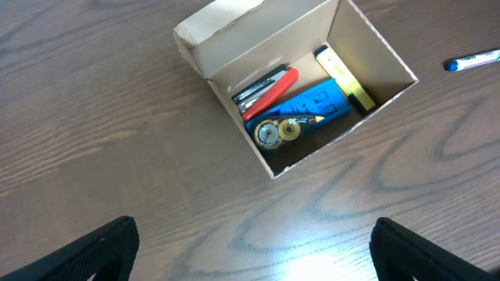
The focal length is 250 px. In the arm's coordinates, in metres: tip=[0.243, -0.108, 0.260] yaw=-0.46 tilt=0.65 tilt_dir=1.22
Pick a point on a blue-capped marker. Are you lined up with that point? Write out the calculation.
Blue-capped marker: at (481, 58)
Where the gripper would land if lowered straight down: (266, 199)
Offset right in the picture: about 0.303 m
Offset up in the picture: about 0.198 m
Picture right, in the arm's axes = (cos(yaw), sin(yaw)) = (cos(-0.46), sin(-0.46)) = (0.896, -0.444)
Picture up, in the arm's axes = (-sin(yaw), cos(yaw)) = (0.444, 0.896)
Move = offset right * picture right + offset up * picture up = 0.303 * (0.896, -0.444) + 0.198 * (0.444, 0.896) = (0.359, 0.043) m
Goal = tip + move = (0.243, -0.108) + (0.359, 0.043) = (0.602, -0.065) m
Length of the move = sqrt(0.359^2 + 0.043^2) = 0.362 m
Lined up (within 0.02 m)? 0.362 >= 0.02, so no
